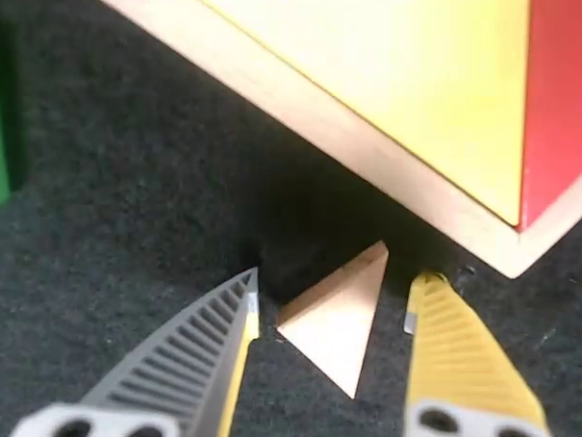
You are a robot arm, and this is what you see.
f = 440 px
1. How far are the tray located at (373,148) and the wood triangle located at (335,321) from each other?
5.0 cm.
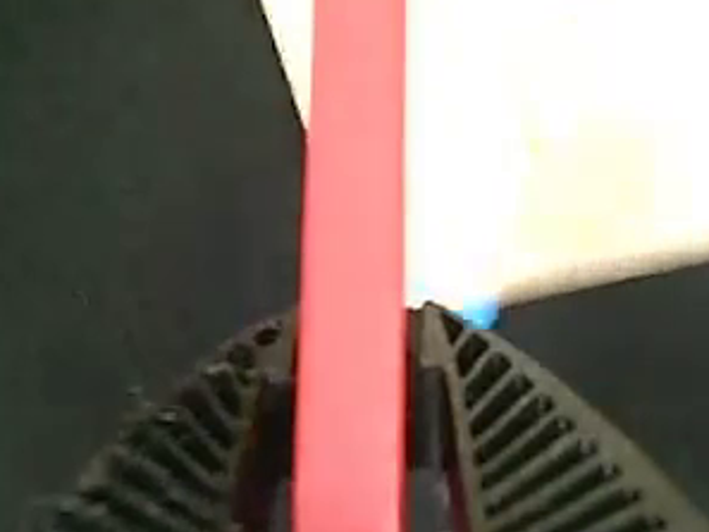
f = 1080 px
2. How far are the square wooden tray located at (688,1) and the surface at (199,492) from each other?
11.1 cm.
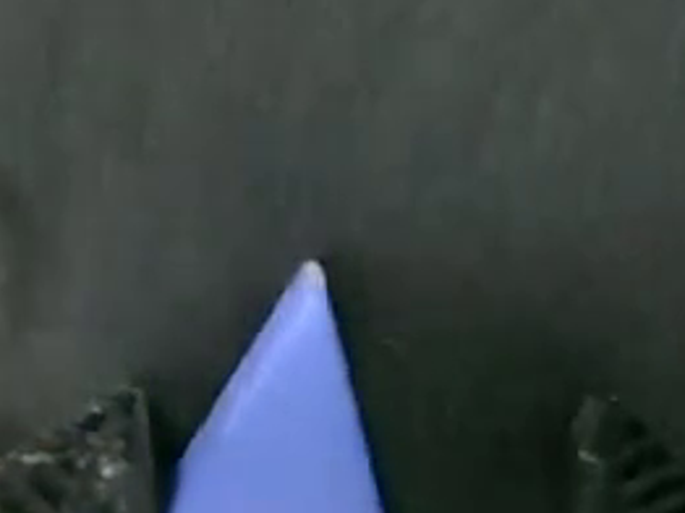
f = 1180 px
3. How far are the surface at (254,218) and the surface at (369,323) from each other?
1.6 cm.
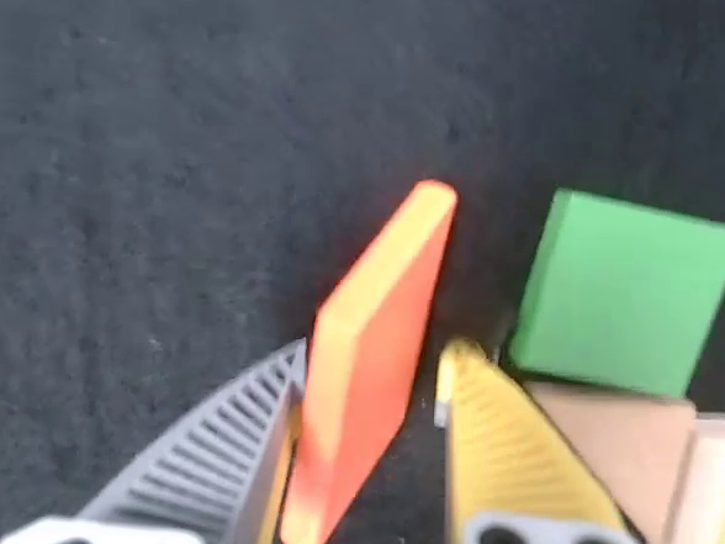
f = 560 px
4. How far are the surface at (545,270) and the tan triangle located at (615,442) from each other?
3.7 cm.
